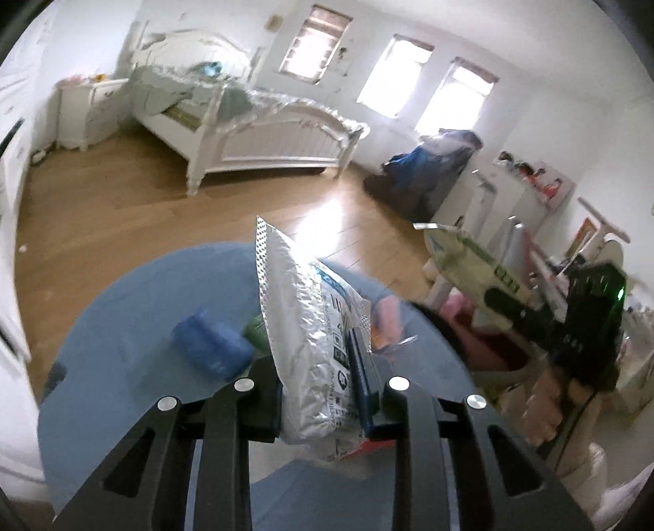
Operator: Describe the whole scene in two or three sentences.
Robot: A black gripper holds a shiny silver packet above a round blue surface, where a few other packets are lying. Behind it is a room with a wooden floor, a white bed, a white nightstand and three bright windows. On the right, a hand holds a second black gripper, near a yellowish-green packet.
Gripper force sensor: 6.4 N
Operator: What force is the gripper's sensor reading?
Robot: 6.4 N
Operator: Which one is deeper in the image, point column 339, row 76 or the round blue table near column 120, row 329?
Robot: point column 339, row 76
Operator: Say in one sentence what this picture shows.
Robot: A wrist-camera view of a black gripper grasping a silver packet over a round blue surface in a room with a white bed.
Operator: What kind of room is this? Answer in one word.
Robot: Bedroom
